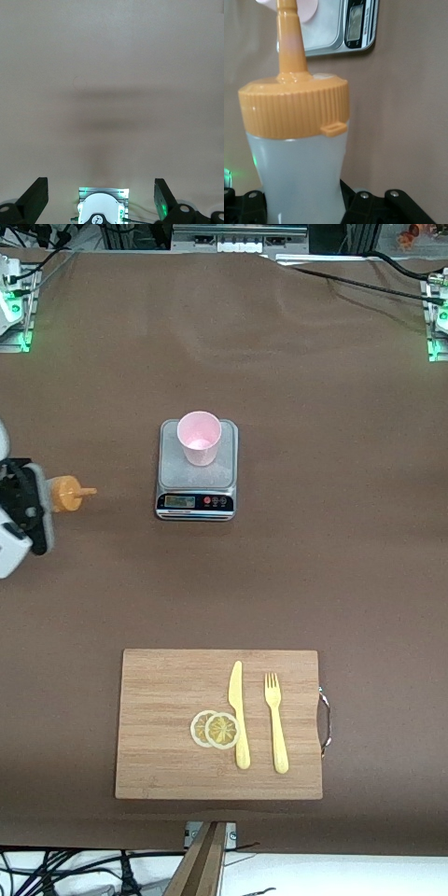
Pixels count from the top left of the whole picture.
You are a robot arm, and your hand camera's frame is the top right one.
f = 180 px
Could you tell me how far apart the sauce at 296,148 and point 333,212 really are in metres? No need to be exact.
0.04
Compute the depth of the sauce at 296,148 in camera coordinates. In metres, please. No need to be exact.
0.09
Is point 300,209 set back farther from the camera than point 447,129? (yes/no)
No.
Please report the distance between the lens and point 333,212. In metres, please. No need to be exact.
0.09
